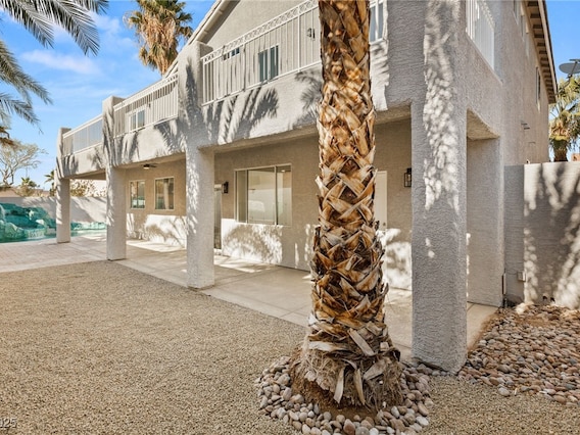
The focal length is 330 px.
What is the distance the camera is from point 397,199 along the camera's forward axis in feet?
25.6

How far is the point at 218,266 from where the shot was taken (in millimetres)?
10807

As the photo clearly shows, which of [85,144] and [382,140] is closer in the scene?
[382,140]

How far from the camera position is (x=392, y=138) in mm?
7781

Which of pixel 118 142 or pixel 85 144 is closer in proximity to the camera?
pixel 118 142

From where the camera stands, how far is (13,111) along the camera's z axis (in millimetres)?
12826

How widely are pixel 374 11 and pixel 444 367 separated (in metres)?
5.84

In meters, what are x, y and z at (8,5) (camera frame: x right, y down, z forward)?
(-6.48, -4.88, 7.58)

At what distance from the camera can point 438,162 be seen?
13.5 ft

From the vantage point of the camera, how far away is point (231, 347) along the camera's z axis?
480 centimetres

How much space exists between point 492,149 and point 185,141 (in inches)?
269

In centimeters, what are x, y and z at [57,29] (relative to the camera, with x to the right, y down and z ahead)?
(-584, -473, 828)

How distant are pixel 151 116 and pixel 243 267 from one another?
5.44 m

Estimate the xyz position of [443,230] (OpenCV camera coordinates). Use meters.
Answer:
(1.89, 0.16, 4.11)

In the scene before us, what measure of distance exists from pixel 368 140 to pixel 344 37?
41.9 inches

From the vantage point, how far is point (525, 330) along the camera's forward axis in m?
5.42

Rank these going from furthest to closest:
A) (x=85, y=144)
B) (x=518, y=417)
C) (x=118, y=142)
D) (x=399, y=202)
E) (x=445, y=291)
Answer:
(x=85, y=144)
(x=118, y=142)
(x=399, y=202)
(x=445, y=291)
(x=518, y=417)

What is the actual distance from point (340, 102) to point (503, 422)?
345cm

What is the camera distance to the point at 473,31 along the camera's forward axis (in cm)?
519

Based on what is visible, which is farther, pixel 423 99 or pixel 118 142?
pixel 118 142

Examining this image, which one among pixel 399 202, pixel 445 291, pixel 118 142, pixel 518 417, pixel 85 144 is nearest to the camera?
pixel 518 417

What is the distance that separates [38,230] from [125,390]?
67.6 feet

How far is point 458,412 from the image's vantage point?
3301 mm
